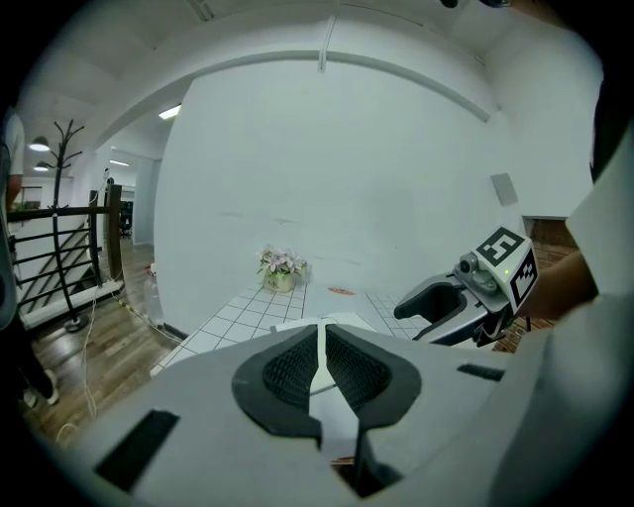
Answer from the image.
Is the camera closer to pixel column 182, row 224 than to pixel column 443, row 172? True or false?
False
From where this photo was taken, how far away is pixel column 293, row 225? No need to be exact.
714 millimetres
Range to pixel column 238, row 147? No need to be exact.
661 millimetres
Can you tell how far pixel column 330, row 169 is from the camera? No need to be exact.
668 millimetres
